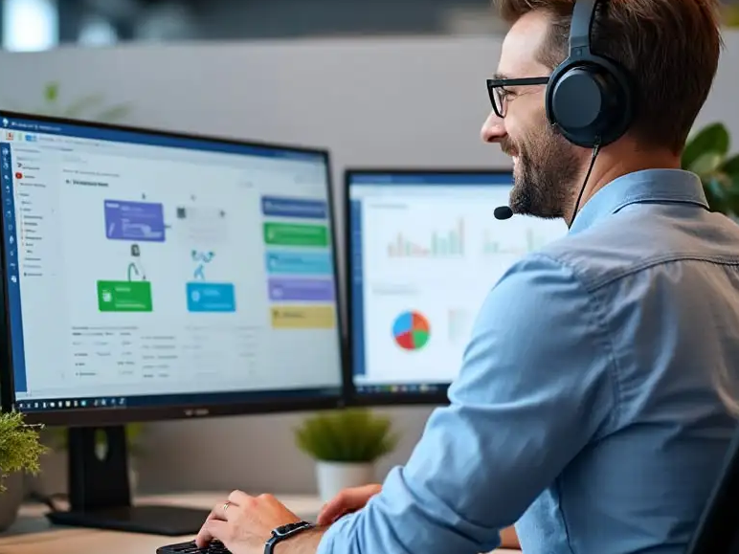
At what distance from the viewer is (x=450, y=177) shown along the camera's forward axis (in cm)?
186

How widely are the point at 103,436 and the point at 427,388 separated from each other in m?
0.49

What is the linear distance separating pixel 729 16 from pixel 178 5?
6219 millimetres

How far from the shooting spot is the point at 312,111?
2052 millimetres

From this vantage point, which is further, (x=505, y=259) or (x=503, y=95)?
(x=505, y=259)

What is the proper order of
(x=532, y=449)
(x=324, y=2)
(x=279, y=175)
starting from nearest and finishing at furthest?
(x=532, y=449), (x=279, y=175), (x=324, y=2)

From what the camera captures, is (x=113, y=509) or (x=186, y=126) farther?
(x=186, y=126)

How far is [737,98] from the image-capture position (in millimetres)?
1993

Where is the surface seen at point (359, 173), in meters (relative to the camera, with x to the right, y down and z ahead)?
(-0.02, -0.16, 1.84)

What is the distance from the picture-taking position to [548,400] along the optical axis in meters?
0.94

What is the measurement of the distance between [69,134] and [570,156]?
26.0 inches

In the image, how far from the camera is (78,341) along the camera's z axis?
4.80 ft

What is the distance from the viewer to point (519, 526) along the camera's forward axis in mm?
1101

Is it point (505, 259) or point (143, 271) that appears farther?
point (505, 259)

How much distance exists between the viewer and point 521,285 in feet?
3.18

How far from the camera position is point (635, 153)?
1145 mm

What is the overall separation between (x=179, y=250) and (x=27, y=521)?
415mm

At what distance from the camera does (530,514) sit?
3.52 feet

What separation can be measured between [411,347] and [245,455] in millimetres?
373

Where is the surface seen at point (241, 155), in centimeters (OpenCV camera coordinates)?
(-19, -18, 171)

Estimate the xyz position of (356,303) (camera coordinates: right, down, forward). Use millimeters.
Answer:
(-20, 41, 1822)

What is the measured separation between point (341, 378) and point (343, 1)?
22.9 ft

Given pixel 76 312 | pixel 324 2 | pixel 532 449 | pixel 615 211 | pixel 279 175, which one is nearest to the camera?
pixel 532 449
